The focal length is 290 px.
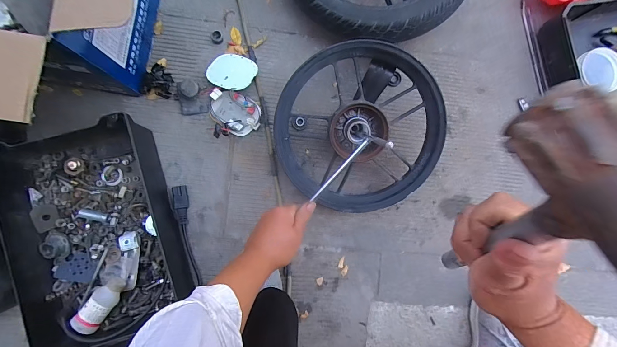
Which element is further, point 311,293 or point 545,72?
point 545,72

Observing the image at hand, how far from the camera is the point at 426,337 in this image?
1.802ft

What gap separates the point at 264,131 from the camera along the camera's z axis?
53.7cm

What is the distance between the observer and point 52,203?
495mm

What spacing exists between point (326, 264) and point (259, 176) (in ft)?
0.667

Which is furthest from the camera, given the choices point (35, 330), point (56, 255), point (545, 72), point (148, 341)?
point (545, 72)

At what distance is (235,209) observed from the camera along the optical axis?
530mm

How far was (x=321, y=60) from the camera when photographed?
1.447 feet

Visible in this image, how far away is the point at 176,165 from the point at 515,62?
0.698 meters

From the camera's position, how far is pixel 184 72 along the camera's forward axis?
529mm

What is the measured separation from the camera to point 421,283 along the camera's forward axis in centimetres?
55.1

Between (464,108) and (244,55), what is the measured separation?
0.439 m

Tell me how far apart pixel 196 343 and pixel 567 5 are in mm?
791

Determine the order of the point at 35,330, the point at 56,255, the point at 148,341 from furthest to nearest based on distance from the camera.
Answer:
the point at 56,255, the point at 35,330, the point at 148,341

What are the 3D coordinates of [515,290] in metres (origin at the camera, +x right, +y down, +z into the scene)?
(0.149, 0.084, 0.211)

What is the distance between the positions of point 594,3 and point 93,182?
3.135 feet

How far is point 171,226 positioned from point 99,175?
161mm

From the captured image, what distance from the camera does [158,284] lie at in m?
0.494

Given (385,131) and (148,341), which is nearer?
(148,341)

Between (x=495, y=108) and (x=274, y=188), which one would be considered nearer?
(x=274, y=188)

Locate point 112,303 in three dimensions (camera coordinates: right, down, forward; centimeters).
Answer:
(-30.1, 19.9, 44.9)

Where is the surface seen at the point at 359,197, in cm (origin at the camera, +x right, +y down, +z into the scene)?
(8.9, 4.2, 50.7)

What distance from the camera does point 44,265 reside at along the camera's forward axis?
0.470 m
